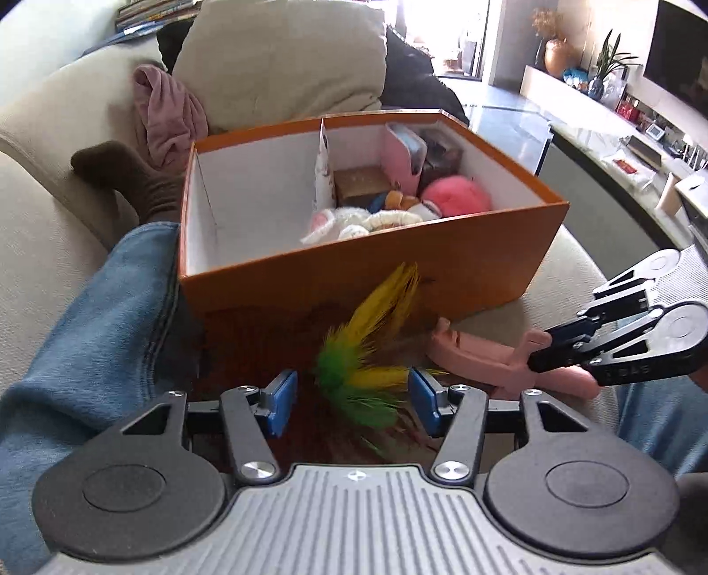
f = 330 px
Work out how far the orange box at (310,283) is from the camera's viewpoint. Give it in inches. That's 7.5 inches.
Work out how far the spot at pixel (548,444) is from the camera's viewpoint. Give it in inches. That's 2.4 inches.
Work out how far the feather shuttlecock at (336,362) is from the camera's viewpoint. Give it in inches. That's 7.1 inches.
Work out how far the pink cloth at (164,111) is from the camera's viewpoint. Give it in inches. That's 16.0 inches.
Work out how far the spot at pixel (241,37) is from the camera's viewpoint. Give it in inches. That's 18.2 inches.
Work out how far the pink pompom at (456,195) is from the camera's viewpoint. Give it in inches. That's 12.1 inches.
